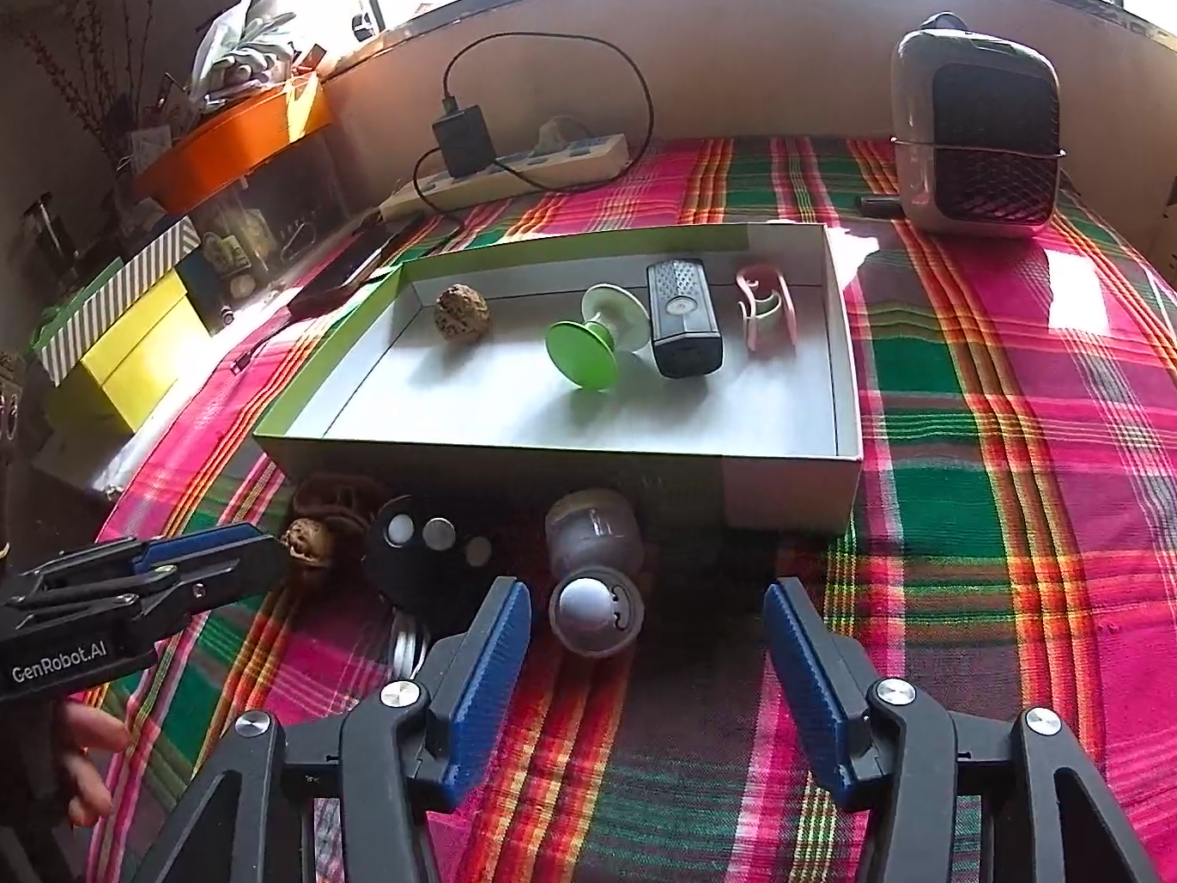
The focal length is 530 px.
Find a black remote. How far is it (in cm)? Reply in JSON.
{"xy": [686, 339], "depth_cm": 19.7}
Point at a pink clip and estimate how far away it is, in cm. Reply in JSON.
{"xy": [762, 285], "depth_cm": 22.6}
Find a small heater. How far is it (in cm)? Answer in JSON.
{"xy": [977, 103], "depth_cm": 19.9}
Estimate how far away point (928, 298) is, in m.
0.229
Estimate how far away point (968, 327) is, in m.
0.209
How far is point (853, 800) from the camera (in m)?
0.061
